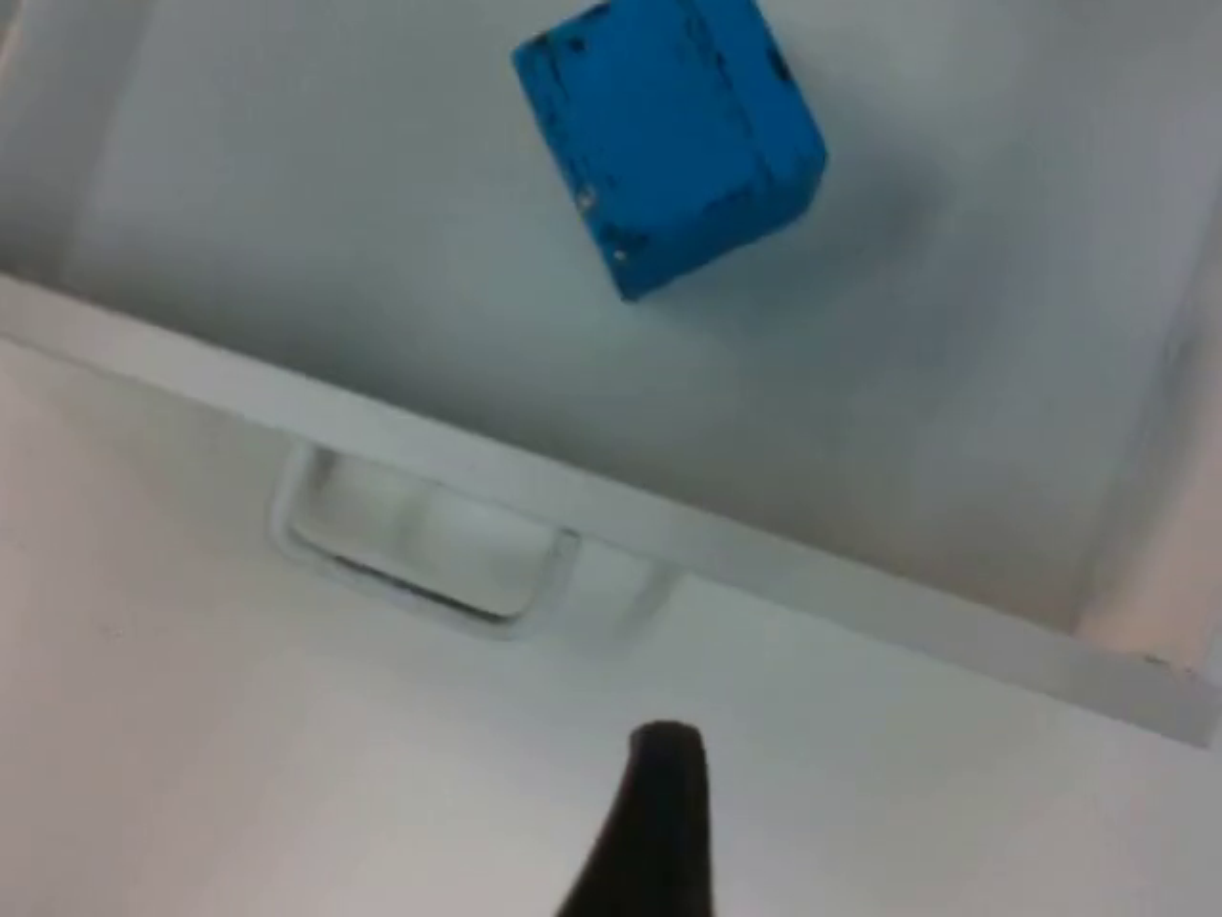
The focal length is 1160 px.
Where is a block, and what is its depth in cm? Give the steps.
Location: (669, 140)
Edge pixels: (564, 178), (788, 66)
Size in pixels = sqrt((788 - 564)^2 + (178 - 66)^2) = 250 px
Actual size ≈ 5.0 cm
Depth = focal length * actual size / size in pixels = 1160 * 5.0 / 250 = 23.2 cm
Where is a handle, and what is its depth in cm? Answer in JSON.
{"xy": [405, 587], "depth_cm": 27.7}
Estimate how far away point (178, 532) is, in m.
0.282
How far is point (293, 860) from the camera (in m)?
0.270
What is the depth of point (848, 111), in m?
0.298
